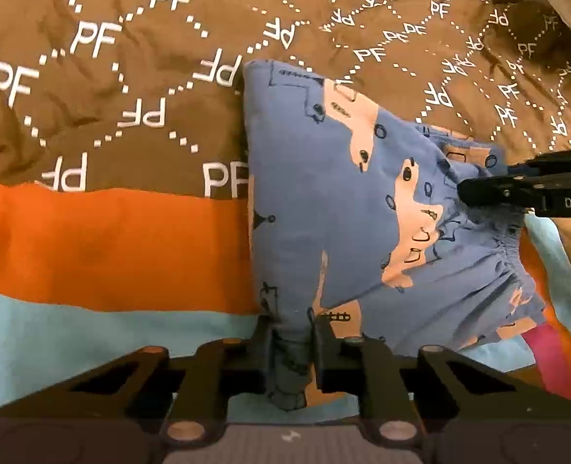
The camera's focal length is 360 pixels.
From the camera's point of view, which is nearer: point (x=478, y=407) or point (x=255, y=146)? Reply in plain English.
The nearer to the camera, of point (x=478, y=407) and point (x=255, y=146), is point (x=478, y=407).

Please identify which of point (x=366, y=100) and point (x=366, y=243) is nearest the camera. Reply in plain English.
In the comparison between point (x=366, y=100) and point (x=366, y=243), the closer to the camera is point (x=366, y=243).

what is distance of point (x=427, y=324) to the camera
Measure in cm. Reply in plain English.
The distance from the camera to point (x=427, y=324) is 18.5 cm.

Checking: how far is the spot at (x=353, y=212) from my camera right now? Measure in cm. Reply in plain English.
The depth of the spot at (x=353, y=212) is 18.7 cm.

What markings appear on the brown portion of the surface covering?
Pale squiggly markings

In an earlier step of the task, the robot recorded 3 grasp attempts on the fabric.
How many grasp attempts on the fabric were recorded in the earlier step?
The robot recorded 3 grasp attempts on the fabric.

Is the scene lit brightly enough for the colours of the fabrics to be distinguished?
Yes, the scene is lit well enough for the fabric colours to be distinguished clearly.

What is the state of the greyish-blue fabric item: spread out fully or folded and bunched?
Folded and bunched

